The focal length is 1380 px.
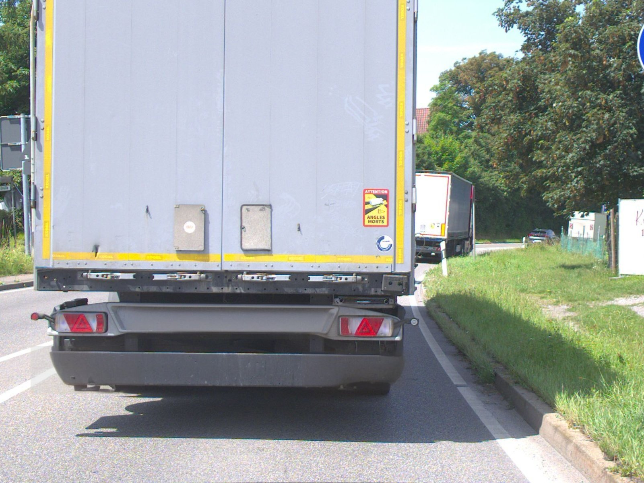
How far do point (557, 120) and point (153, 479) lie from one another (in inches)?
1153

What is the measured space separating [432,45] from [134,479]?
3375mm

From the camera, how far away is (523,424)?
10511 millimetres

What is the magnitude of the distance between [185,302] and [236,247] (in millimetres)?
2347

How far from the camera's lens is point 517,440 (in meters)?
9.66

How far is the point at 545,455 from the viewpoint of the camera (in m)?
9.18

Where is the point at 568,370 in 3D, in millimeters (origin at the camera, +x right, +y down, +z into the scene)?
(2121, 1104, 11931)

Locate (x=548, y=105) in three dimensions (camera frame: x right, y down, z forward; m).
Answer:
(7.07, -4.23, 43.20)

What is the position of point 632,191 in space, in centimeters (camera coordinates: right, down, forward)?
(798, -127, 3558)

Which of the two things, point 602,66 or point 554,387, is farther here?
point 602,66

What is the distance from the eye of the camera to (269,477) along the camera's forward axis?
321 inches

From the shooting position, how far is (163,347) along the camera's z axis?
9.98m

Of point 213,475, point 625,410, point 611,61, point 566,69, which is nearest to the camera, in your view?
point 213,475

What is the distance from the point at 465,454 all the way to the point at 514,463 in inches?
17.3

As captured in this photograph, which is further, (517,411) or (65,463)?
(517,411)

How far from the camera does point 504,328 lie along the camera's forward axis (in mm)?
16843

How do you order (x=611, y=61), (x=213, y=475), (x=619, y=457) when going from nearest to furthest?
(x=619, y=457) < (x=213, y=475) < (x=611, y=61)

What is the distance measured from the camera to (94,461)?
870cm

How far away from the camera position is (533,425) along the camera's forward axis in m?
10.5

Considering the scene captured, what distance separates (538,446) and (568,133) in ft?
90.7

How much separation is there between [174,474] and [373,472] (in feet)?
4.06

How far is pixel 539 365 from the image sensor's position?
12.5 meters

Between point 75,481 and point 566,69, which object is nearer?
point 75,481
